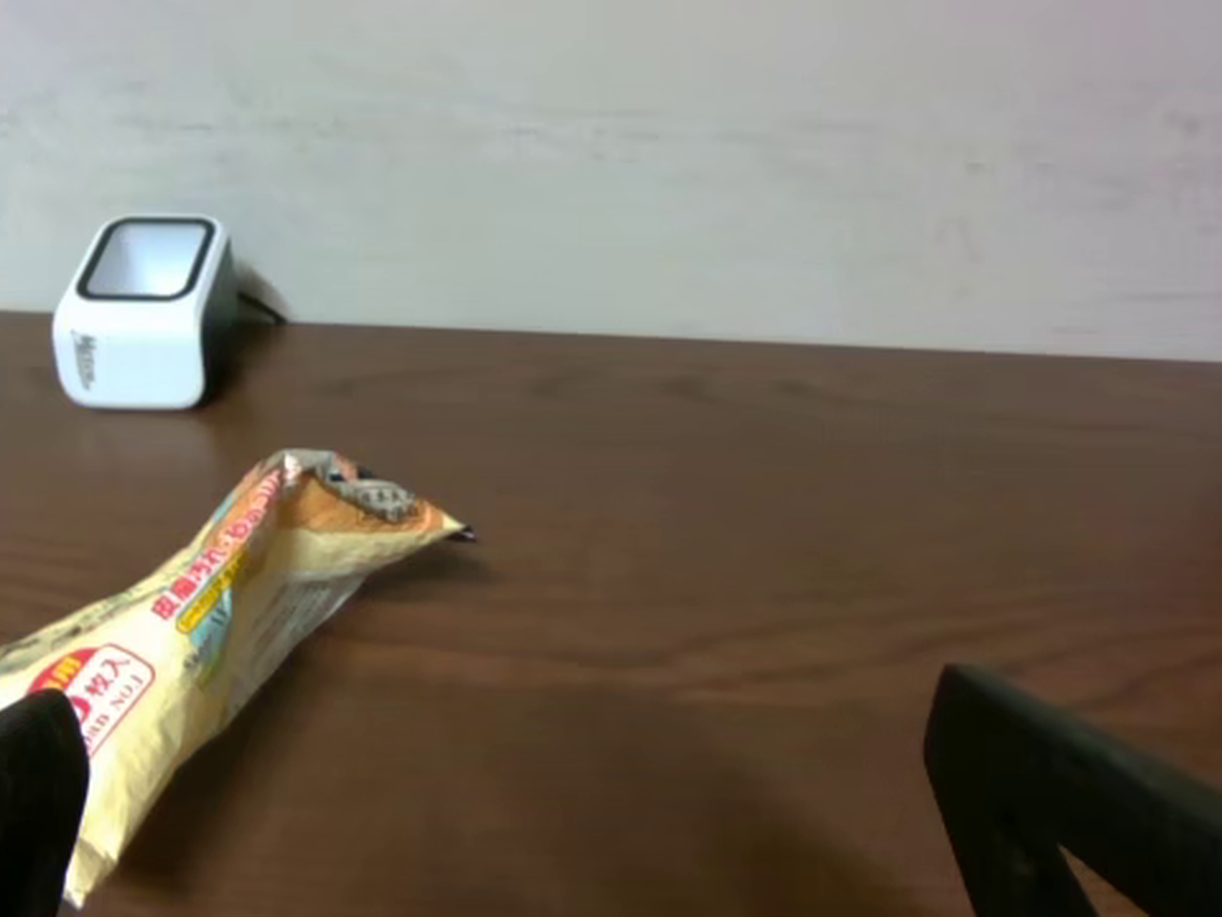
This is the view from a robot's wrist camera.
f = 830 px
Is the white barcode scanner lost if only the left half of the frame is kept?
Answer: no
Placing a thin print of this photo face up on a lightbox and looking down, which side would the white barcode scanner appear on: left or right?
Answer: left
